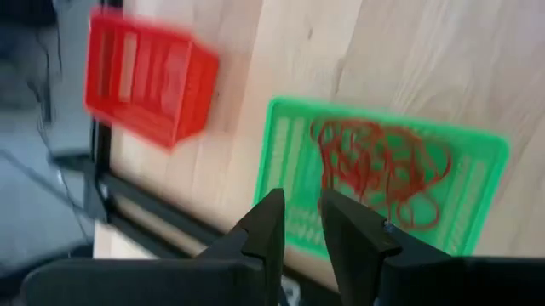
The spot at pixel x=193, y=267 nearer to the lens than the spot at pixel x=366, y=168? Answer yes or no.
Yes.
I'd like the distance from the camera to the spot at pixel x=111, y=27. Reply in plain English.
The camera is 307 millimeters from the spot at pixel x=111, y=27.
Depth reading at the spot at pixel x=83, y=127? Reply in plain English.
Maybe 1855 millimeters.
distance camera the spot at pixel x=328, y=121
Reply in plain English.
Maybe 241 millimeters.
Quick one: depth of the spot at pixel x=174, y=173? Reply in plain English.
The depth is 339 millimeters.
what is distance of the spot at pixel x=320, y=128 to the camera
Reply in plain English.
Around 246 millimeters.
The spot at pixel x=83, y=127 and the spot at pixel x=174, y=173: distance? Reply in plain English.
Straight line: 1928 millimeters.
